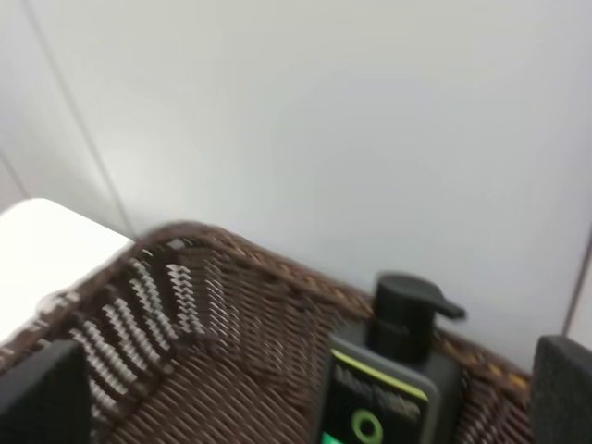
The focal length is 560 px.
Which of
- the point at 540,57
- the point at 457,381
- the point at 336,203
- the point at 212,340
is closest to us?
the point at 540,57

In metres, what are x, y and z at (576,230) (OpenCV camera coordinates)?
(0.120, 0.002, 0.240)

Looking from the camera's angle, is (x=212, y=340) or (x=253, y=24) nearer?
(x=253, y=24)

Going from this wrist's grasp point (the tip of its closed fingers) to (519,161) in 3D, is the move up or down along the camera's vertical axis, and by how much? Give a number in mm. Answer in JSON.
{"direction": "up", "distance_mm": 58}

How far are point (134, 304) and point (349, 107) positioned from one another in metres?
0.197

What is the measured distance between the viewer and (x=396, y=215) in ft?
0.995

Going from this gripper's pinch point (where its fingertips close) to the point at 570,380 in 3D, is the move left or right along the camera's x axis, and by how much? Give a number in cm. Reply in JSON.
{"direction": "right", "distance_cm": 4.5}

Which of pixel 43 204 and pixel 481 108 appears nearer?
pixel 481 108

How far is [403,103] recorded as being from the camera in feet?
0.839

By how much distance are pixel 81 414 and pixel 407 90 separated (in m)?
0.193

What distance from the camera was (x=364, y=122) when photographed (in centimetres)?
27.8

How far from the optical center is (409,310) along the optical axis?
0.842 feet

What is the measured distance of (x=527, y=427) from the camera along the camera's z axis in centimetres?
27.2

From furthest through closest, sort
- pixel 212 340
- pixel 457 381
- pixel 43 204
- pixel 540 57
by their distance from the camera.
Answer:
pixel 43 204 → pixel 212 340 → pixel 457 381 → pixel 540 57

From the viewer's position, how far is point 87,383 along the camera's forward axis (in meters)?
0.118

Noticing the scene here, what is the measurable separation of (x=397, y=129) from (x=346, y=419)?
143mm

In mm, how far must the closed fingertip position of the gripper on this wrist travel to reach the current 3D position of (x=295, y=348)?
242

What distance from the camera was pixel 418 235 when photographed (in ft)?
0.990

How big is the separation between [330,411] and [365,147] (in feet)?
0.438

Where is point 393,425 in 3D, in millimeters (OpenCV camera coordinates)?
(46, 93, 262)

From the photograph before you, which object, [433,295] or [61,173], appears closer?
[433,295]

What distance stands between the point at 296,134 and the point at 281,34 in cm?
5.8

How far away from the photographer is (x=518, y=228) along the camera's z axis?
0.258 m

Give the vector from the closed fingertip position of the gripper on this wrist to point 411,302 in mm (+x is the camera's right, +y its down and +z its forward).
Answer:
(48, 4, 135)

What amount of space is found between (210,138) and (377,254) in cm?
13.6

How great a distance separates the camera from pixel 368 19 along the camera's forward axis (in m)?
0.241

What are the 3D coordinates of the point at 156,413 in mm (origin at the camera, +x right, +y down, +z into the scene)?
(-93, 125, 375)
